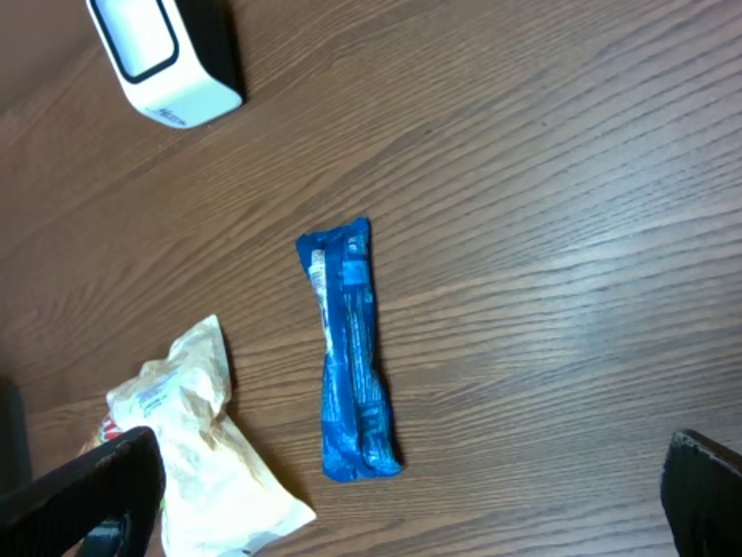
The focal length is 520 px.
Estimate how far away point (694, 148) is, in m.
0.31
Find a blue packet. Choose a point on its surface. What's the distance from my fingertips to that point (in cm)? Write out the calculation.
Where the fingertips would meet: at (408, 457), depth: about 9.5 cm
Blue packet: at (359, 458), depth: about 39.4 cm
Ahead = object depth - fingertip depth = 39.4 - 9.5 = 29.9 cm
Right of the fingertips: about -3.8 cm
Down from the fingertips: about 11.1 cm
Distance = sqrt(ahead^2 + right^2 + down^2) = sqrt(29.9^2 + (-3.8)^2 + 11.1^2) = 32.1 cm
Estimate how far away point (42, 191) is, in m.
0.61
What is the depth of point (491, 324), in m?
0.36
